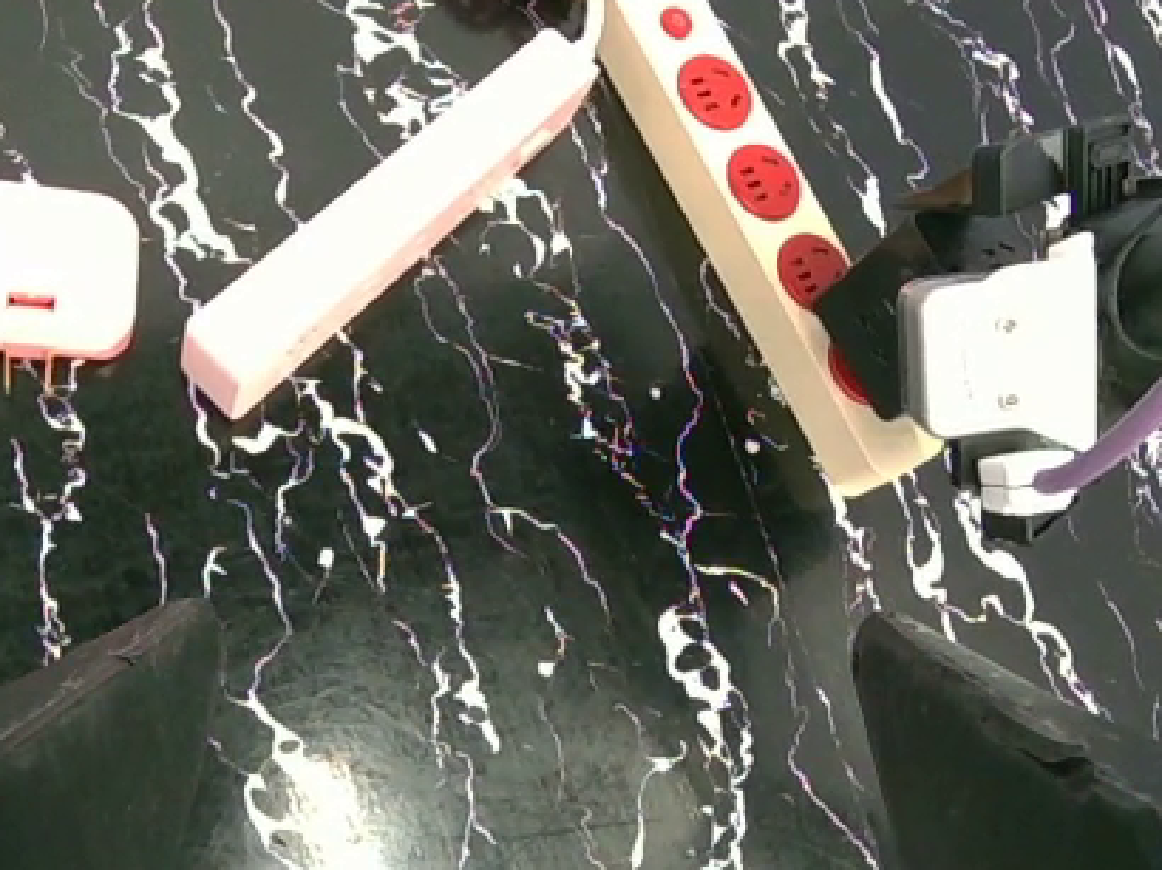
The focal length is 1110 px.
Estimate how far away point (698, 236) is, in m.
0.49
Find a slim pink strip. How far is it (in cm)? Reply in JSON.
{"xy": [395, 225], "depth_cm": 38.6}
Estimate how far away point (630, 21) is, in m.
0.47
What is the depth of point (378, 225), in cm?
38.4
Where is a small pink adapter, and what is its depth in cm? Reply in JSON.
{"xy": [32, 267], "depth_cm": 36.0}
